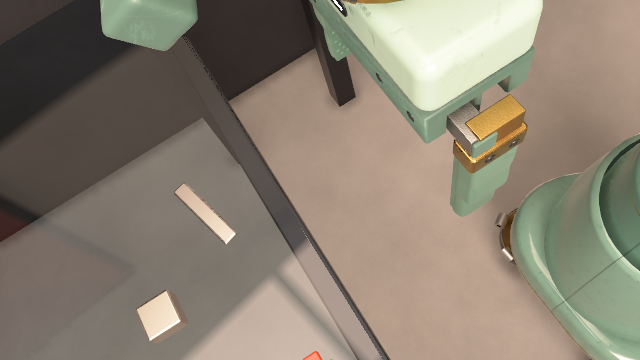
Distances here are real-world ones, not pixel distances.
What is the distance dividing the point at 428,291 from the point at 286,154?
0.589 m

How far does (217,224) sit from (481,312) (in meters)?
0.859

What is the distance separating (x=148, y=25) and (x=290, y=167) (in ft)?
4.889

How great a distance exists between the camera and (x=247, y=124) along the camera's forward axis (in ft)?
5.750

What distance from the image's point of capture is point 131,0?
164 mm

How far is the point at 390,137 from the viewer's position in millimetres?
1642

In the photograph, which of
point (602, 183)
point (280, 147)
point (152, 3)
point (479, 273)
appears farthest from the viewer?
point (280, 147)

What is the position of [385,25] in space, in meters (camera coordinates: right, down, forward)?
(0.021, -0.049, 0.174)

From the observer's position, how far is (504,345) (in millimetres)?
1363

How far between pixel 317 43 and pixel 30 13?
2.228ft

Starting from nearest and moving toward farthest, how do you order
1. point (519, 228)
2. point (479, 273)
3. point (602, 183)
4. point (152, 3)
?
point (152, 3) < point (602, 183) < point (519, 228) < point (479, 273)

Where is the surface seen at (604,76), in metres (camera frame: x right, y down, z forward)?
(0.826, -0.301, 1.592)

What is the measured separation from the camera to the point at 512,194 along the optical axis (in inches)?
59.33

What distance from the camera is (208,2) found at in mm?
1436

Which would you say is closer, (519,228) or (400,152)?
(519,228)

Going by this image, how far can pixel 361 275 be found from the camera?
149.7cm

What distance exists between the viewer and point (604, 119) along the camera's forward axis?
1542 millimetres

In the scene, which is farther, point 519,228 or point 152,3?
point 519,228

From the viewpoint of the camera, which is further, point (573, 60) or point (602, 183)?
point (573, 60)

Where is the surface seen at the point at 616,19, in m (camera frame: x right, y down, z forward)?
(0.896, -0.485, 1.656)

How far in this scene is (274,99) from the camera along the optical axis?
1.771m

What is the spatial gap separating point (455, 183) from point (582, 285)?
0.904 meters

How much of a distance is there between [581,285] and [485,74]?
97.4cm
